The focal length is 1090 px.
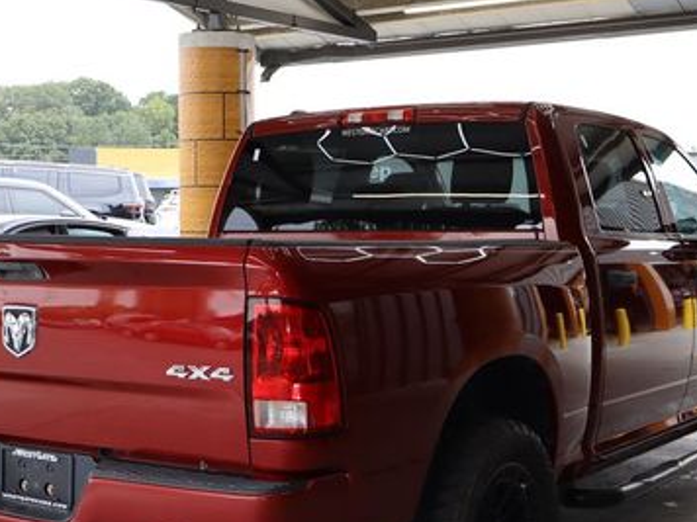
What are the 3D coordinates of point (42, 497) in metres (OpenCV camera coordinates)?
(-0.87, 0.67, 3.01)

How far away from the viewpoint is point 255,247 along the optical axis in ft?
8.80

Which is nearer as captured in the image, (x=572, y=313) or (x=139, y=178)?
(x=572, y=313)

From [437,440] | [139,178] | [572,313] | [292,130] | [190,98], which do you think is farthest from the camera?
[139,178]

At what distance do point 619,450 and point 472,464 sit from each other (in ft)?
4.43

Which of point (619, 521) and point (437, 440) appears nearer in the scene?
point (437, 440)

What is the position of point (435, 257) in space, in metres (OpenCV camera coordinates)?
(0.25, -0.01, 3.15)

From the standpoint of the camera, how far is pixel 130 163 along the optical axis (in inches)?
2057

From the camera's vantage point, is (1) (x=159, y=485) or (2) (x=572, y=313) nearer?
(1) (x=159, y=485)

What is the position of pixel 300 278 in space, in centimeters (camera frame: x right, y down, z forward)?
(-12, 4, 264)

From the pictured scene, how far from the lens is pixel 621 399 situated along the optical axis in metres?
4.23

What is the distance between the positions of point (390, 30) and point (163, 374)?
999 cm

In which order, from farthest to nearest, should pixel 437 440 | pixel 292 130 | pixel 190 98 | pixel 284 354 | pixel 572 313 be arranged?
1. pixel 190 98
2. pixel 292 130
3. pixel 572 313
4. pixel 437 440
5. pixel 284 354

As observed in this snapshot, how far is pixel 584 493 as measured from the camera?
4.00 meters

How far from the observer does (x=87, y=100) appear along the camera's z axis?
4461 cm

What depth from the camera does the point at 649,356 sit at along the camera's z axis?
4.38 m

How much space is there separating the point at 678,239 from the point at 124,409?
9.51 ft

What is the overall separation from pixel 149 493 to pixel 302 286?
67 centimetres

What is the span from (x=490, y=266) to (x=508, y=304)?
0.44 feet

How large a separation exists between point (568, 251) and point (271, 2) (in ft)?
23.2

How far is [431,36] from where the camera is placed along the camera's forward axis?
12.4 m

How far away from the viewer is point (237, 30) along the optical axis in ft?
34.6

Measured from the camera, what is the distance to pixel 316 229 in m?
4.49
